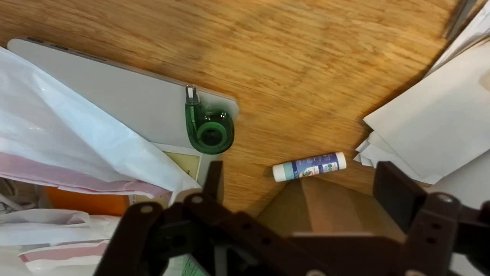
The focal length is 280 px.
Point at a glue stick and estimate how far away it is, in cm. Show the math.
Position in the image: (309, 167)
Edges: (273, 174), (345, 159)
Size in pixels = sqrt((345 - 273)**2 + (174 - 159)**2) = 74 px
Physical size ~ 9.5 cm
Depth = focal length * physical size / size in pixels = 280 * 9.5 / 74 = 35.9 cm
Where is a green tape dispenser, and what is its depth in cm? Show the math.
Position in the image: (211, 132)
Edges: (185, 120), (232, 120)
Size in pixels = 232 - 185 = 47 px
Physical size ~ 4.8 cm
Depth = focal length * physical size / size in pixels = 280 * 4.8 / 47 = 28.6 cm
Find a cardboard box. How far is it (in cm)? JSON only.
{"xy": [325, 211], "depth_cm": 36.1}
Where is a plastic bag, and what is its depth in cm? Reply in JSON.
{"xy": [76, 119], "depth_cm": 28.5}
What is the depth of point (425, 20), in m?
0.261
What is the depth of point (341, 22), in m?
0.261
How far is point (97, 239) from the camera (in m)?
0.383
